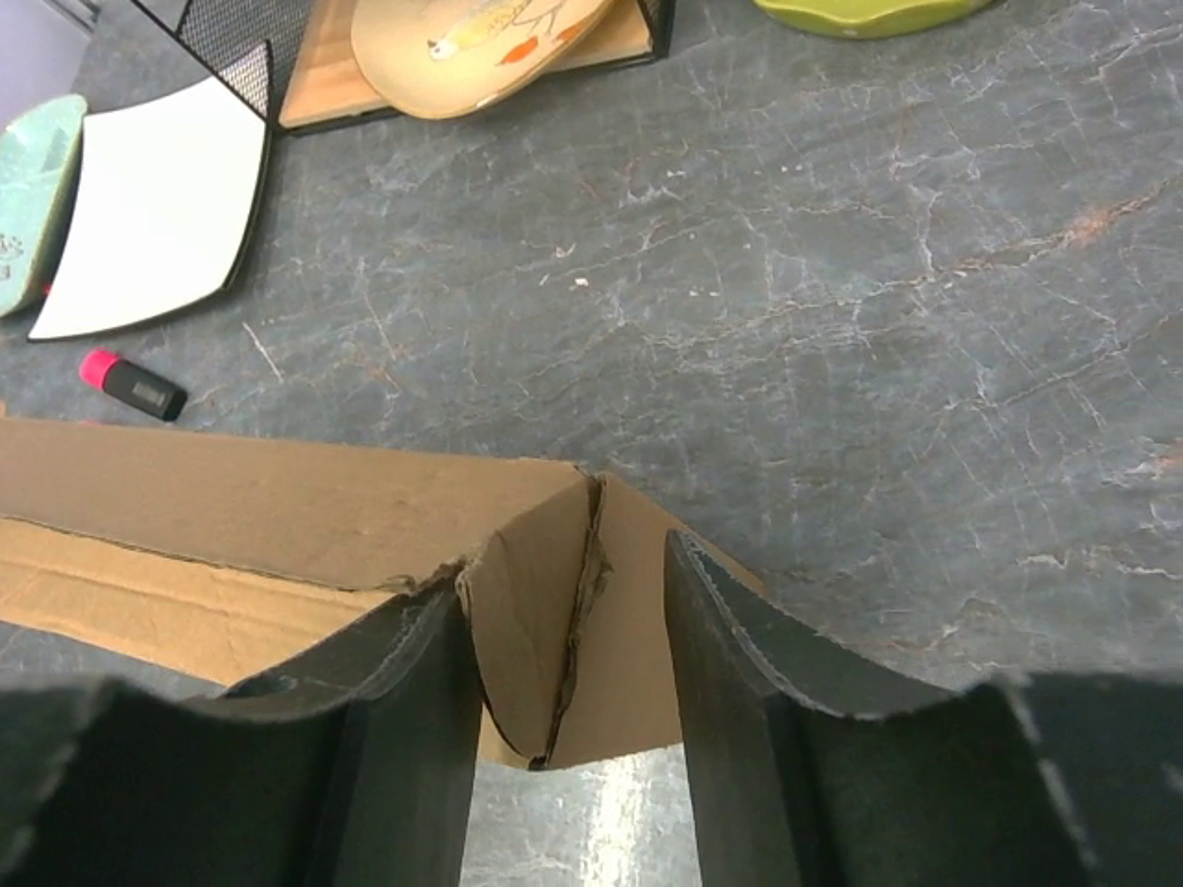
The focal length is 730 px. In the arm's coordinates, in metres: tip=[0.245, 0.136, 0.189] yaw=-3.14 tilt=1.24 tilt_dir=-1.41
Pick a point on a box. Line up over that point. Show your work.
Box: pixel (204, 555)
Spot straight below the gripper: (597, 554)
Gap right in the picture ~ -0.073 m
Gap up in the picture ~ -0.001 m
Picture right, in the arm's axes = (cos(yaw), sin(yaw)) = (cos(-3.14), sin(-3.14)) = (-1.000, -0.002)
Picture up, in the arm's axes = (-sin(yaw), cos(yaw)) = (0.002, -1.000)
Move = gap right * picture right + gap up * picture up = -0.073 * (-1.000, -0.002) + (-0.001) * (0.002, -1.000) = (0.073, 0.001) m
Goal = tip + move = (0.245, 0.136) + (0.073, 0.001) = (0.318, 0.137) m
Length of the move = sqrt(0.073**2 + 0.001**2) = 0.073 m
Lined up to begin with (within 0.02 m)? 0.073 >= 0.02, so no
